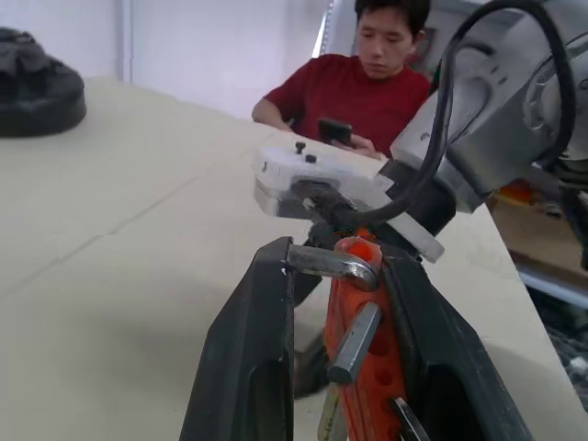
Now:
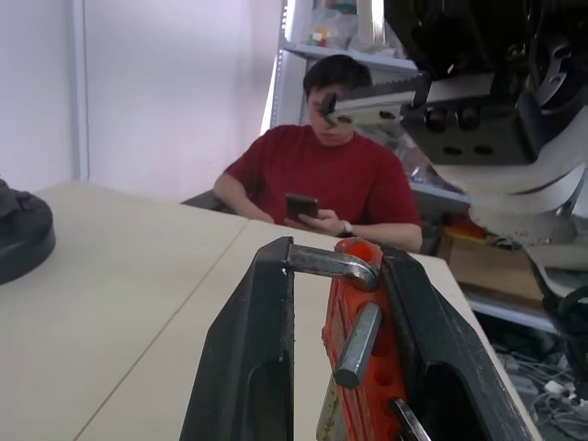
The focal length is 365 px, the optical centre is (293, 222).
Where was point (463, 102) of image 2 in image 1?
moved
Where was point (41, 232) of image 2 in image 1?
[71, 96]
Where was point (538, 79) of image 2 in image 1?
moved
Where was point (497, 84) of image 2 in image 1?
moved
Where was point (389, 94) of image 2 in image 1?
moved
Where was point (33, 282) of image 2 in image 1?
[59, 140]
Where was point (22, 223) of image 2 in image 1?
[53, 84]
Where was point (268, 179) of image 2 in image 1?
[308, 108]
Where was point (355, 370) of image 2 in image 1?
on the gripper
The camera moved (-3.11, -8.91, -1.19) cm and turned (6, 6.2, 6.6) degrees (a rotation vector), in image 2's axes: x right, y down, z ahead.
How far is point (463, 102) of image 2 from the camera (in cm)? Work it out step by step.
In image 1: it moved, so can't triangulate
Estimated depth ≈ 10.3 cm
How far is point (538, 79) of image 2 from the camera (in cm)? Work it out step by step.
In image 1: it moved, so can't triangulate
Estimated depth ≈ 10.7 cm
